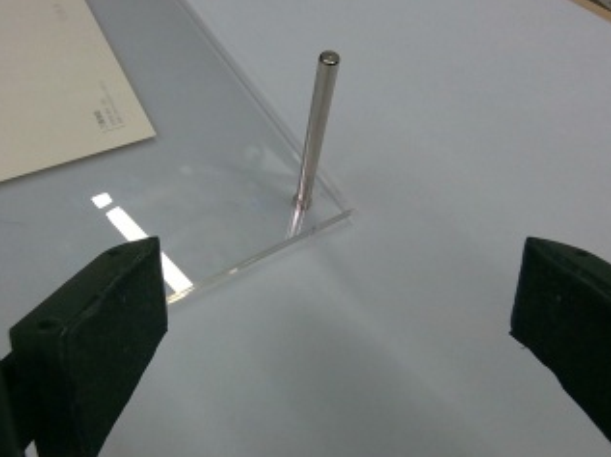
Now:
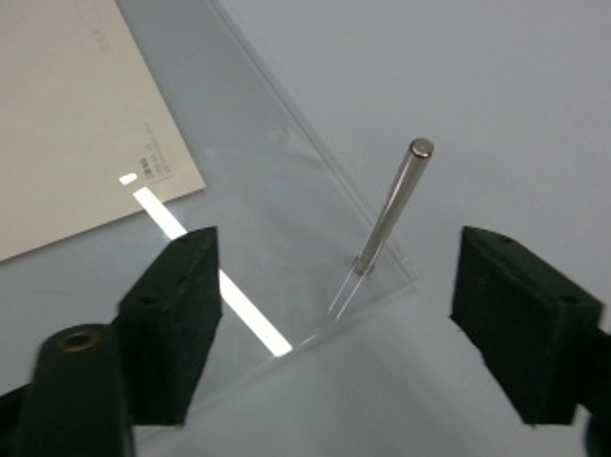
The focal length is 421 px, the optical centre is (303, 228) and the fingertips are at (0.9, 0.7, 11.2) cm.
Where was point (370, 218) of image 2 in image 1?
[301, 152]
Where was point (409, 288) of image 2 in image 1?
[344, 221]
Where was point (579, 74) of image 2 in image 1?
[503, 53]
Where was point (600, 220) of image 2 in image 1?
[520, 167]
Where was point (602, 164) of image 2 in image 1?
[522, 123]
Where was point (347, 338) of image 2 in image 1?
[287, 264]
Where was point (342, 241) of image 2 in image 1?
[282, 183]
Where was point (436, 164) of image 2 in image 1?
[373, 121]
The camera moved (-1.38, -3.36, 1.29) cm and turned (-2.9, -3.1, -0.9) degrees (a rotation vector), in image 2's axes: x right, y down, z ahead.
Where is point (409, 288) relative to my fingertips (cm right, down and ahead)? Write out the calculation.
Match in image 1: (344, 221)
Lens distortion: small
Without the rotation = (344, 221) rotated by (2.9, 3.1, 0.9) degrees = (368, 200)
Parallax in y = 200 - 288 = -88 px
Pixels from centre = 200 - 228 = -28 px
Depth = (focal length * move down - pixels from centre * move ahead) / parallax = (421 * (-3.36) - (-28) * 1.29) / (-88) = (-1414.56 - (-36.12)) / (-88) = -1378.44 / (-88) = 15.7 cm
Right of the camera = (x - centre x) * depth / focal length = (409 - 303) * 15.7 / 421 = 4.0 cm
Down from the camera = (y - centre y) * depth / focal length = (288 - 228) * 15.7 / 421 = 2.2 cm
From the fingertips = (right, down, depth) - fingertips = (4.0, 2.2, 15.7) - (0.9, 0.7, 11.2) = (3.1, 1.5, 4.5) cm
Between the fingers? no
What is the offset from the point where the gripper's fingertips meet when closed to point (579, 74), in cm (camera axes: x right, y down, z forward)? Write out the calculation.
Match in image 1: (503, 53)
Lens distortion: small
Without the rotation = (503, 53) rotated by (2.9, 3.1, 0.9) degrees = (540, 26)
Parallax in y = 26 - 74 = -48 px
Pixels from centre = 26 - 228 = -202 px
Depth = (focal length * move down - pixels from centre * move ahead) / parallax = (421 * (-3.36) - (-202) * 1.29) / (-48) = (-1414.56 - (-260.58)) / (-48) = -1153.98 / (-48) = 24.0 cm
Right of the camera ≈ 15.9 cm
Down from the camera ≈ -8.9 cm
From the fingertips = (right, down, depth) - fingertips = (15.9, -8.9, 24.0) - (0.9, 0.7, 11.2) = (15.0, -9.6, 12.8) cm
Between the fingers? no
